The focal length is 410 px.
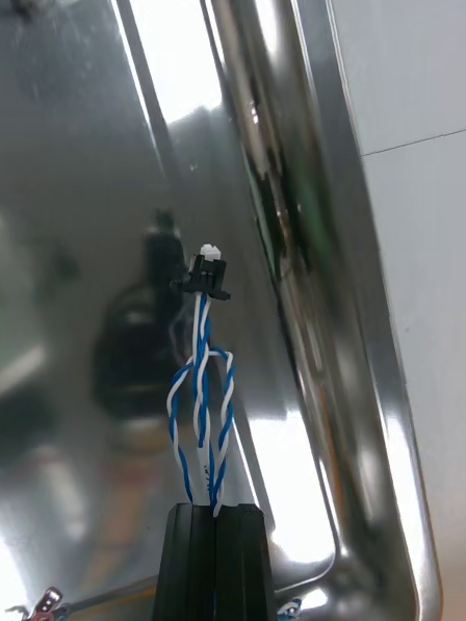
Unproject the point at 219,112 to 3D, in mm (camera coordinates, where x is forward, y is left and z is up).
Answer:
(146, 5, 70)

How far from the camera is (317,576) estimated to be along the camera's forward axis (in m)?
0.18

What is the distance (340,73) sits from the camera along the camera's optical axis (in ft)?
0.39

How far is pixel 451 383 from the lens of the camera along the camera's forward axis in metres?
0.18

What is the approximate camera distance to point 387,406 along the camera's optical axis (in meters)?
0.14

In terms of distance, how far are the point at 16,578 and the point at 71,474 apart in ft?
0.17

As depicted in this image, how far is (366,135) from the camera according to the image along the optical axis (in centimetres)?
15.5

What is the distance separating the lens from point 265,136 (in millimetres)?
145

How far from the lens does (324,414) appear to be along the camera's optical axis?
6.50 inches

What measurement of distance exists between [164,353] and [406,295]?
0.10 metres

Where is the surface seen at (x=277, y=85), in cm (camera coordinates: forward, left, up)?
(13.2, -1.4, 7.2)

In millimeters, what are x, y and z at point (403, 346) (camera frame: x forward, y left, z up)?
(170, -69, -15)

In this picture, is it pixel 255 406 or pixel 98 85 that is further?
pixel 255 406

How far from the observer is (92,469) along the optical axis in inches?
6.25

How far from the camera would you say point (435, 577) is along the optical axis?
152 millimetres

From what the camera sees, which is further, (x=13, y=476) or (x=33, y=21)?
(x=13, y=476)

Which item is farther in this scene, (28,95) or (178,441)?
(178,441)

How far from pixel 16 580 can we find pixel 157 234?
0.15m

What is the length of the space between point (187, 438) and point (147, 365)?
33 mm

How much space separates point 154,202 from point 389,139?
0.09m
